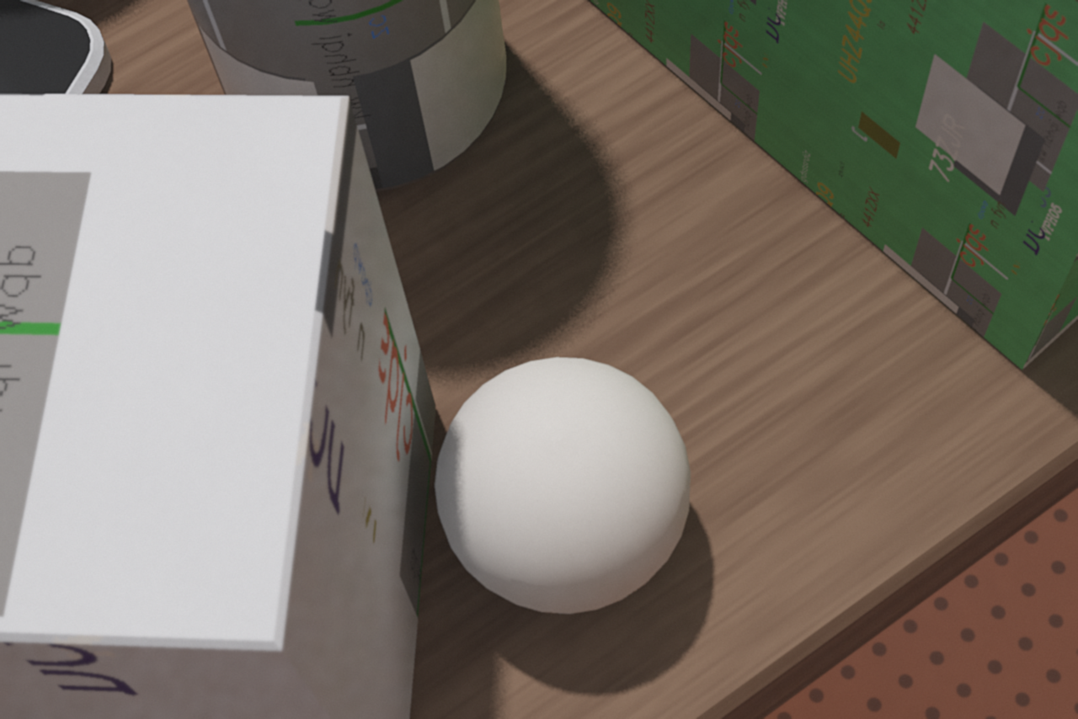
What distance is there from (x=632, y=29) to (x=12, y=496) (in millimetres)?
173

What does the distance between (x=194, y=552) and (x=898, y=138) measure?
0.462 ft

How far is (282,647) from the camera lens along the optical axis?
0.172 m

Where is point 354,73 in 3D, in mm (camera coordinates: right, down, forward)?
(-30, -47, 268)

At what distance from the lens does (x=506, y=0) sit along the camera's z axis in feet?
1.061

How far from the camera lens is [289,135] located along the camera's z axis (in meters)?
0.199

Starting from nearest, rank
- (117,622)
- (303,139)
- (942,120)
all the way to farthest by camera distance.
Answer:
(117,622)
(303,139)
(942,120)

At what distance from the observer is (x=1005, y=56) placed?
8.96 inches

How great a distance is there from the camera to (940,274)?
0.282 meters

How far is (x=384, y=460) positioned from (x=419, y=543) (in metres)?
0.039

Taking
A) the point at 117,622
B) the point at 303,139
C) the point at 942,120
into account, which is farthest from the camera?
the point at 942,120

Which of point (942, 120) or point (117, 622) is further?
point (942, 120)

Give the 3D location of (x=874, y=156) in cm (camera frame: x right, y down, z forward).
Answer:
(5.6, -3.4, 27.3)

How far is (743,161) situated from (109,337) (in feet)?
0.488

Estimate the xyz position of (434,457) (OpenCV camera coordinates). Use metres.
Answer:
(-0.018, 0.017, 0.282)

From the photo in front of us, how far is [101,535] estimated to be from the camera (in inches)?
6.99

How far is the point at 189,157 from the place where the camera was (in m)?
0.198

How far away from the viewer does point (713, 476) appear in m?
0.277

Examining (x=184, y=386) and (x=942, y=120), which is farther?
(x=942, y=120)

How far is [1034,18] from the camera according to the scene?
0.217 meters

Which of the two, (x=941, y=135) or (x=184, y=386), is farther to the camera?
(x=941, y=135)

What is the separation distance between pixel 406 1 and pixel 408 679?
107 millimetres

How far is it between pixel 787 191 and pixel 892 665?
755mm
